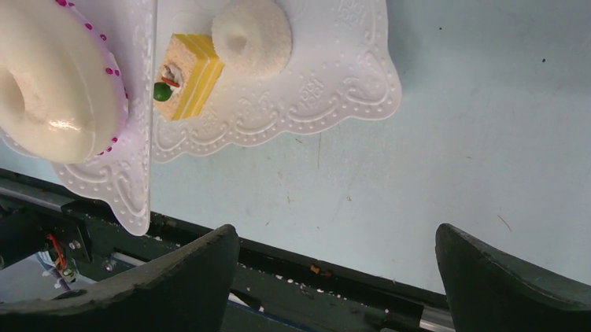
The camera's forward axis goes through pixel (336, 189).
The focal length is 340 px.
What is the 3D position of the donut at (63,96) relative to the camera, given as x, y, z in centimetres with axes x forward, y left, z up? -> (12.2, 10.0, 3.4)
